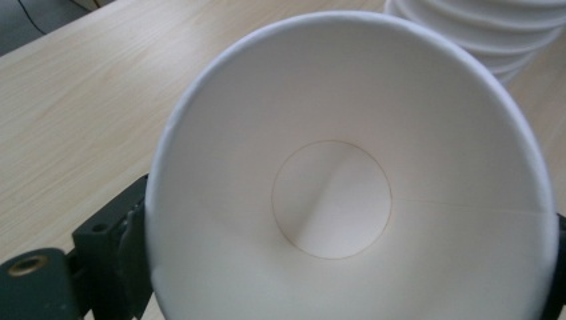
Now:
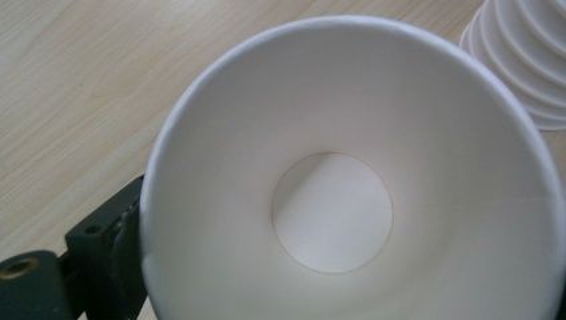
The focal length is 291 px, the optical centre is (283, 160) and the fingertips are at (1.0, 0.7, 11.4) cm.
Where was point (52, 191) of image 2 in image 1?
[52, 216]
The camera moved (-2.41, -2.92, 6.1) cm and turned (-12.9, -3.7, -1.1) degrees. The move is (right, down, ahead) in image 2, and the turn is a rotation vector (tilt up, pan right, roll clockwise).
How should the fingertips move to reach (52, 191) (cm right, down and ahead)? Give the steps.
Same point in image 1: (52, 216)
Lens distortion: small
Corrected for the turn = (52, 216) rotated by (12.9, 3.7, 1.1) degrees = (84, 145)
Disparity in y = 145 - 191 = -46 px
Pixels from centre = 145 - 160 = -15 px
Depth = (focal length × move down - pixels from centre × move ahead) / disparity = (291 × (-2.92) - (-15) × 6.1) / (-46) = (-849.72 - (-91.5)) / (-46) = -758.22 / (-46) = 16.5 cm
Right of the camera = (x - centre x) × depth / focal length = (52 - 283) × 16.5 / 291 = -13.1 cm
Down from the camera = (y - centre y) × depth / focal length = (191 - 160) × 16.5 / 291 = 1.8 cm
Offset = (right, down, depth) - fingertips = (-13.1, 1.8, 16.5) - (1.0, 0.7, 11.4) = (-14.1, 1.1, 5.1) cm
Between the fingers? no
